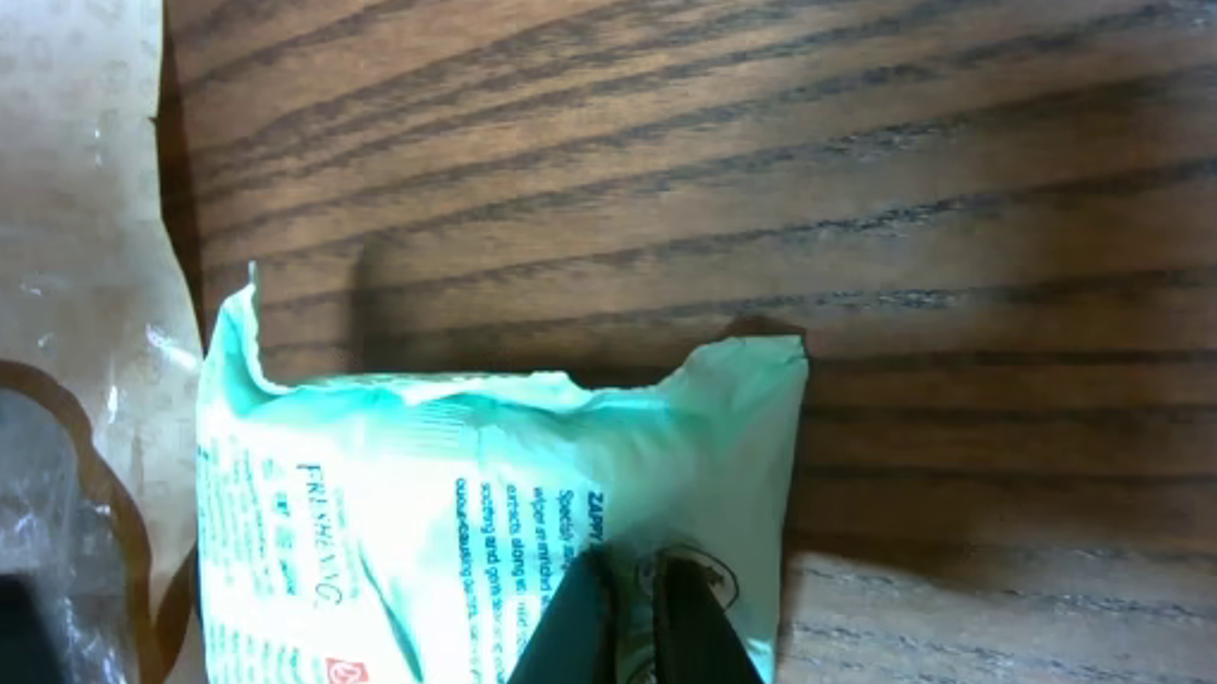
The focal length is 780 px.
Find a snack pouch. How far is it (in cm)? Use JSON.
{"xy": [407, 493], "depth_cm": 9.4}
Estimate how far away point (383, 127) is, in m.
0.116
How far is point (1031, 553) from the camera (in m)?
0.092
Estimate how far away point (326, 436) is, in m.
0.096
